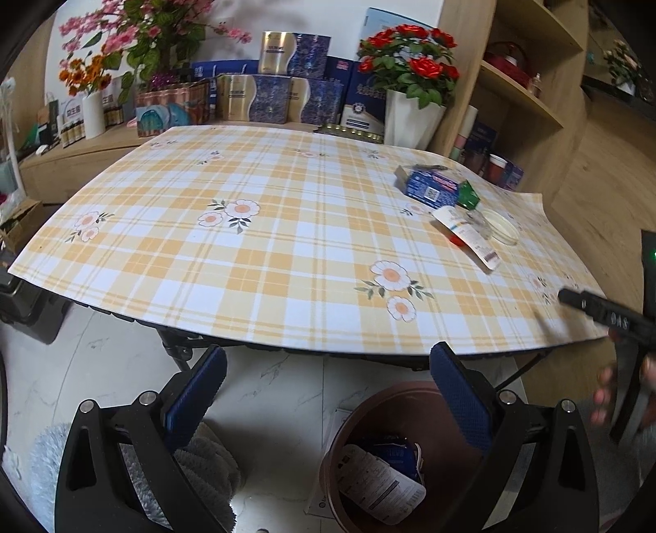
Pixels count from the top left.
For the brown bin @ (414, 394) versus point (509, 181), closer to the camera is the brown bin @ (414, 394).
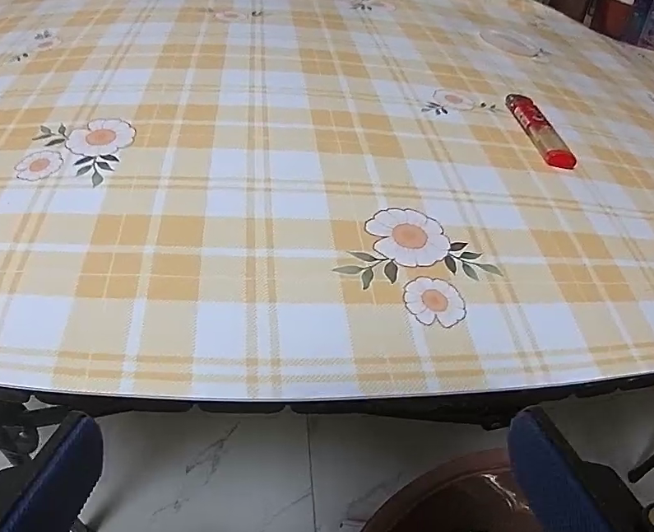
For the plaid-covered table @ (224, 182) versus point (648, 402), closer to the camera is the plaid-covered table @ (224, 182).
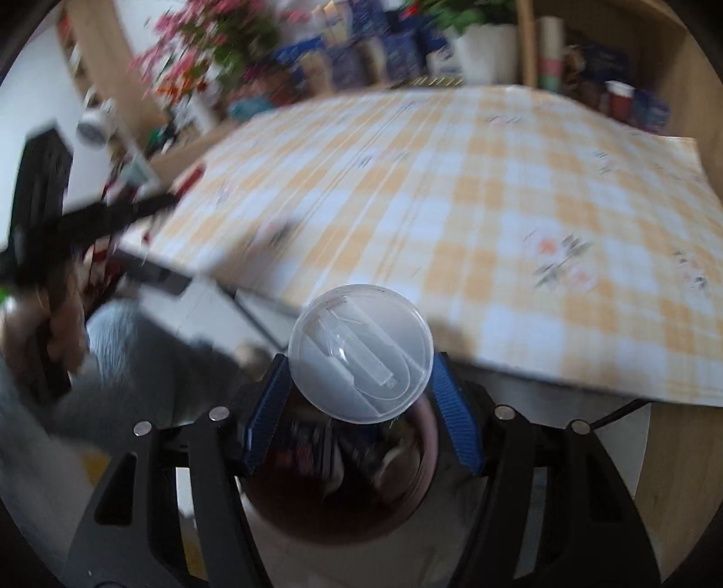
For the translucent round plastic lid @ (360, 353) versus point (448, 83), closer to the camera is the translucent round plastic lid @ (360, 353).
